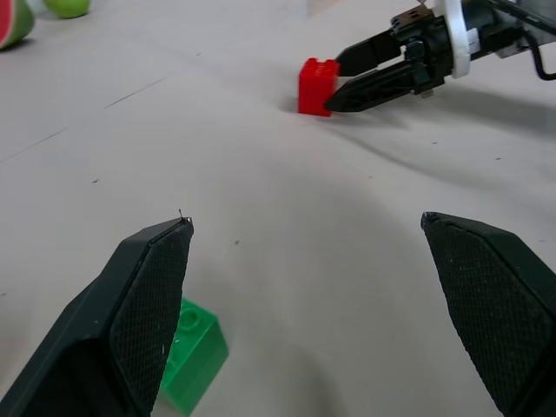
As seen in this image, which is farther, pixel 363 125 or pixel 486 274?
pixel 363 125

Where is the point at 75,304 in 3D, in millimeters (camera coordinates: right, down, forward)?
(-37, 17, 61)

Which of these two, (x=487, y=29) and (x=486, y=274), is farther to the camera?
(x=487, y=29)

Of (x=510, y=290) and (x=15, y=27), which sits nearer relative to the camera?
(x=510, y=290)

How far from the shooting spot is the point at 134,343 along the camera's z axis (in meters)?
0.063

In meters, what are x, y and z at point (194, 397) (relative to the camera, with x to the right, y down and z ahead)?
(-0.037, 0.083, 0.150)

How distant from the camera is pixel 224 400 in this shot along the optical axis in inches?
6.25

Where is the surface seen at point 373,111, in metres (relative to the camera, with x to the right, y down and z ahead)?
(0.090, -0.093, 0.322)

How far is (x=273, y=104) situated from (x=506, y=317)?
11.83 inches

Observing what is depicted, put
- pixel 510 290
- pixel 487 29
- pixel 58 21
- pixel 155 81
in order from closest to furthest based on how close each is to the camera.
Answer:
pixel 510 290, pixel 487 29, pixel 155 81, pixel 58 21

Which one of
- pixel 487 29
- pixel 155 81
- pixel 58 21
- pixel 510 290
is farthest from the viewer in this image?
pixel 58 21

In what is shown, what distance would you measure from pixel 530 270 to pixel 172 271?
0.077 metres

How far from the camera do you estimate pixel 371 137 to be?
0.297m

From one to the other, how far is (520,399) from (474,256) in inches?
1.11

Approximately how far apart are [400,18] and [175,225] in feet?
0.902

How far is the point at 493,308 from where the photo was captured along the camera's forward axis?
7.0cm

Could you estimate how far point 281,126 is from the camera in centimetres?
31.1

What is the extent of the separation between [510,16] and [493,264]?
0.262 metres

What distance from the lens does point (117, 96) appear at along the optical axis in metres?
0.365

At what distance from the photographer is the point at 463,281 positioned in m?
0.081

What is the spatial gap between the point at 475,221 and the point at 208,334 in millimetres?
108

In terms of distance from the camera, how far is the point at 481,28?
252 mm

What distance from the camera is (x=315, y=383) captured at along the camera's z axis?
0.514ft
